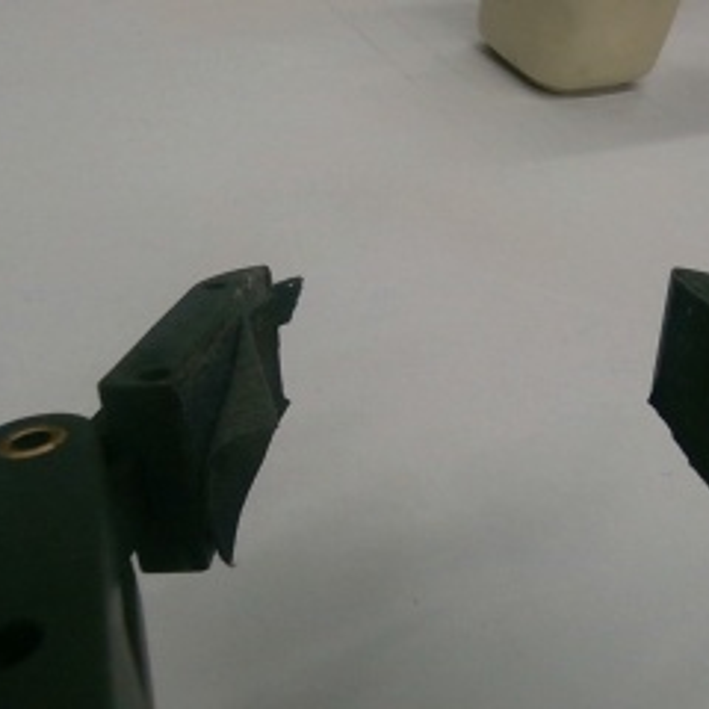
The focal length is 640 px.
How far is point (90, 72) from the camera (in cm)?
27.7
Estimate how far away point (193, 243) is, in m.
0.210
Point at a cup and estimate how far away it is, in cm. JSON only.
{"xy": [577, 36], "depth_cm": 30.1}
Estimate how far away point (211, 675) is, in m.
0.123
